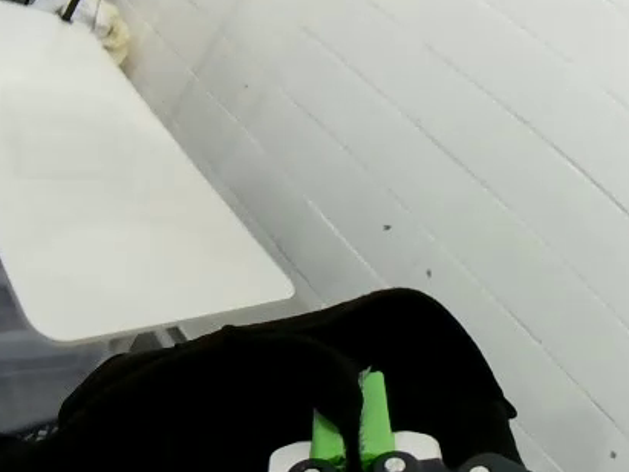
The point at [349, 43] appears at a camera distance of 154 cm.
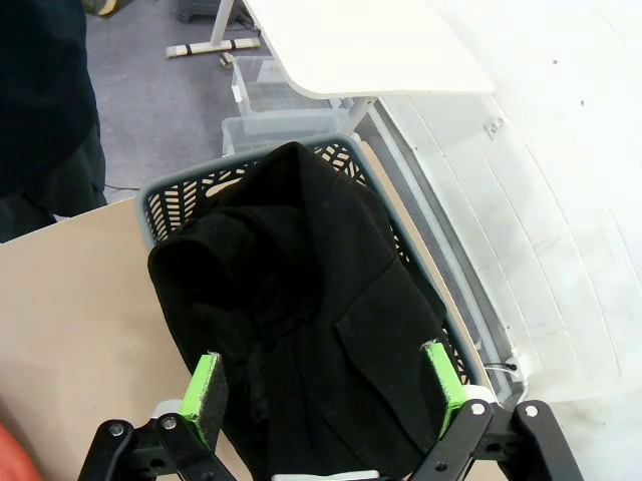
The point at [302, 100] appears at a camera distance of 174 cm.
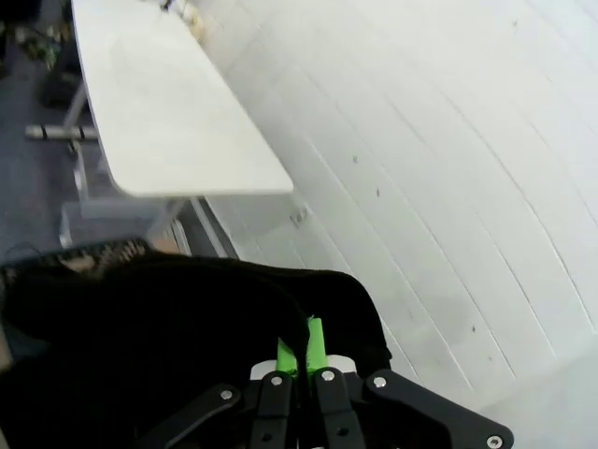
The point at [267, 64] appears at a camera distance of 162 cm.
